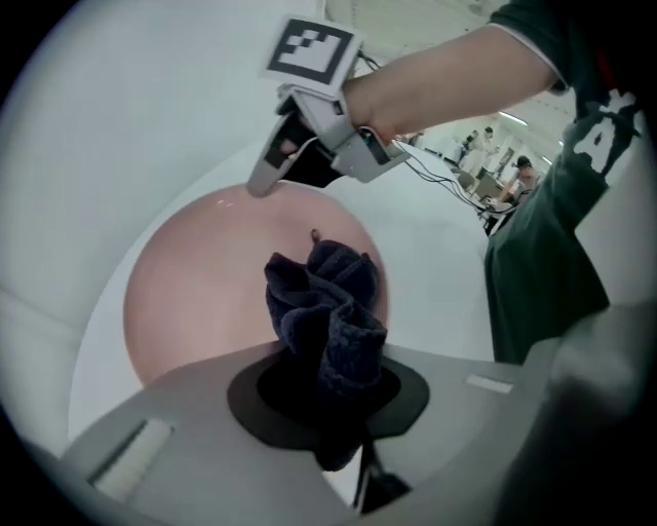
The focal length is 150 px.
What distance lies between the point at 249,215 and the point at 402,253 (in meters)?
0.199

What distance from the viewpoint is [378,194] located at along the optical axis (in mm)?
253

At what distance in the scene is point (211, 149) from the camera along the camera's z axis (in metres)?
0.343

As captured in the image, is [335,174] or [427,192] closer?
[335,174]

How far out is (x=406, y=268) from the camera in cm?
16.6

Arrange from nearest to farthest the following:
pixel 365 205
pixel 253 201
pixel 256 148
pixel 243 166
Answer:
pixel 253 201 → pixel 365 205 → pixel 243 166 → pixel 256 148

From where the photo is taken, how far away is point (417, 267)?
170 millimetres

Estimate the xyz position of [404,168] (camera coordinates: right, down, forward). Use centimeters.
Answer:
(22.1, -25.1, 35.6)

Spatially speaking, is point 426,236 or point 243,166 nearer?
point 426,236

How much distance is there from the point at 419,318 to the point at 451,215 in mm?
260

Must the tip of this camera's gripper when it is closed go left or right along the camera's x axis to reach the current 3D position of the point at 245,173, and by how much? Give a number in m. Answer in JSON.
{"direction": "left", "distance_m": 0.160}

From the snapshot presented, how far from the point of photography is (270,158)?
0.133 metres

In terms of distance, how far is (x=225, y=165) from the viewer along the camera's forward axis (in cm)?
26.8

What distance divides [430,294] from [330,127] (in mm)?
190

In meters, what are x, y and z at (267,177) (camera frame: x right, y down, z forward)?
(-0.060, -0.091, 0.150)

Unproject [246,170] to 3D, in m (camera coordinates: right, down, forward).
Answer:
(-0.154, -0.184, 0.267)

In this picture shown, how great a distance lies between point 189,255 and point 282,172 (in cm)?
15.6

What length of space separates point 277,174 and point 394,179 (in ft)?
0.909

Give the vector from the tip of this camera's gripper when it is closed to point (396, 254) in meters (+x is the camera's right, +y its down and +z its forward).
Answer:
(0.081, -0.062, 0.068)

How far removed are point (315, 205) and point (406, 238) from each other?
0.422 feet

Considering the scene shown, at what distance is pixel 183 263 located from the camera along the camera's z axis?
0.519 ft

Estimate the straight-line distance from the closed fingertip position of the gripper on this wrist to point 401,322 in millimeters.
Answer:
69

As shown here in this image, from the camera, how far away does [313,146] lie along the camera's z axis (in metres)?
0.140

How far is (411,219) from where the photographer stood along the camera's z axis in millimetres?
226

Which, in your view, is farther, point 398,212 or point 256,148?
point 256,148

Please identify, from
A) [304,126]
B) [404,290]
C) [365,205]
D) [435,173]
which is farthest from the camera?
[435,173]
